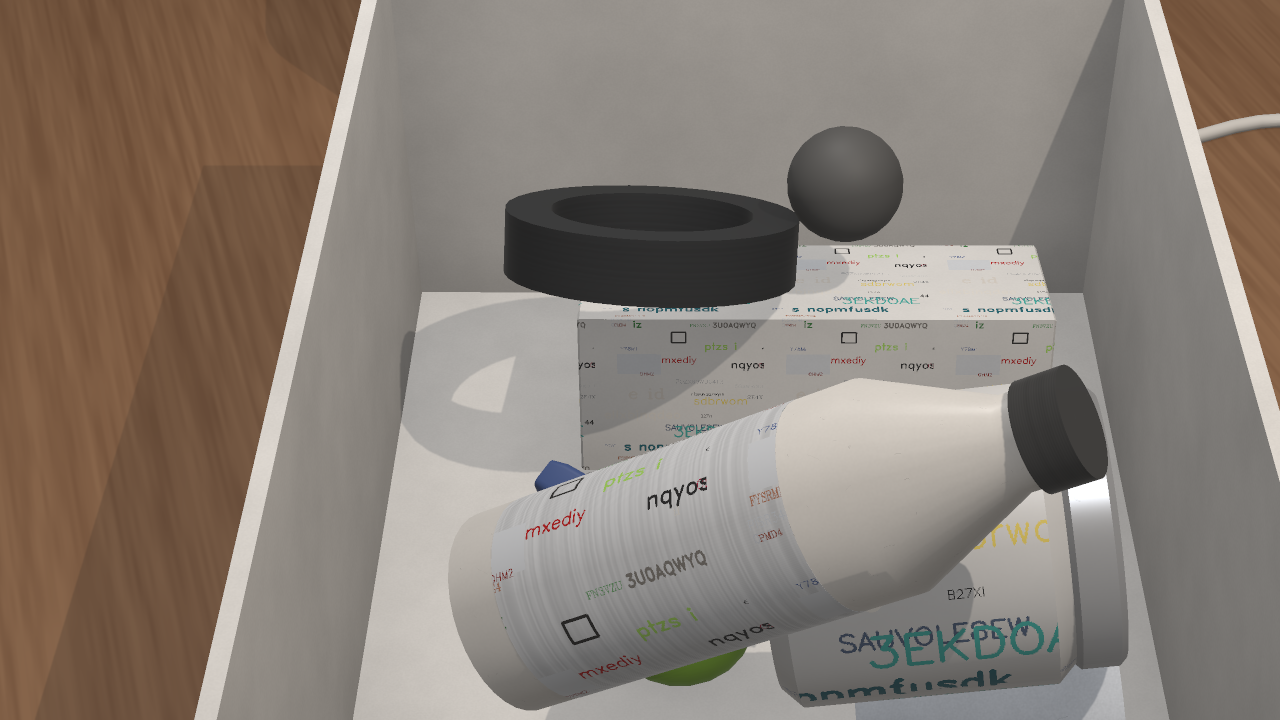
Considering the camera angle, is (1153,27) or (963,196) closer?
(1153,27)

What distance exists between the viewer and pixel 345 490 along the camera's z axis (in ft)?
2.509

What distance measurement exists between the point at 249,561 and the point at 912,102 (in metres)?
0.394

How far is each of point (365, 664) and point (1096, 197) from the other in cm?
36.3

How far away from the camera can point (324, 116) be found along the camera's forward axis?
107.7 centimetres

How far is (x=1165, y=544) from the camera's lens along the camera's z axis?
2.565 feet

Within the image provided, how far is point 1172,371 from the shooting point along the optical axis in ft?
2.529

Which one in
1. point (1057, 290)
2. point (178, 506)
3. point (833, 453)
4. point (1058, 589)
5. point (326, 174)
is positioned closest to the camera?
point (833, 453)

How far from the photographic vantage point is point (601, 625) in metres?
0.585

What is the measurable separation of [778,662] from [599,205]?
269mm

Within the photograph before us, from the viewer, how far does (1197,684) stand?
0.730m

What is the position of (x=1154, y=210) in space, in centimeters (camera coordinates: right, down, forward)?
(18.8, -5.5, 80.3)

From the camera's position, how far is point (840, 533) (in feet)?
1.804

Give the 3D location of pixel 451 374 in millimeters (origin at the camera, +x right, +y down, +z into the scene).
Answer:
(-79, 6, 924)

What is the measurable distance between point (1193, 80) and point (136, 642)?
586mm

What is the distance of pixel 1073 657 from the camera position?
0.634 metres

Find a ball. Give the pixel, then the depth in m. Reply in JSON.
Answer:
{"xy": [845, 184], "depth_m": 0.793}

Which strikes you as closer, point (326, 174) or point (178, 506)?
point (326, 174)
